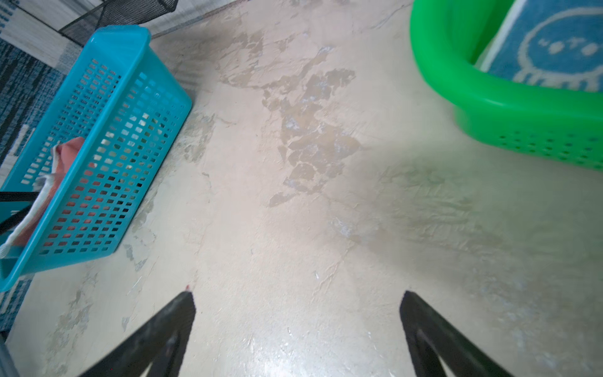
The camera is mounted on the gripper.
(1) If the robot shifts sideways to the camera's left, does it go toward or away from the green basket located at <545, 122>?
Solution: Away from
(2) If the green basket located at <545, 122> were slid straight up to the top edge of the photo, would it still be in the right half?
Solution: Yes
